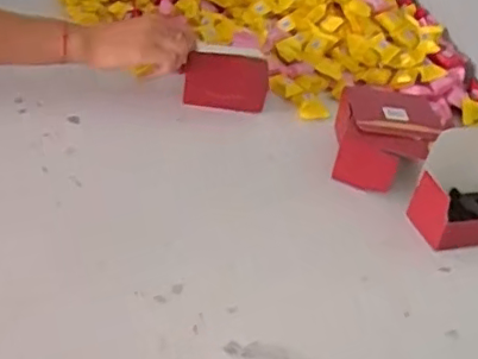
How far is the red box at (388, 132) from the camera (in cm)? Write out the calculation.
Opposite edges: (334, 128), (446, 128)
Actual span ≈ 12.1 cm
Span in pixels = 446 − 334 = 112 px
Focal length ≈ 680 px
Distance = focal length × actual span / span in pixels = 680 × 12.1 / 112 = 73.5 cm
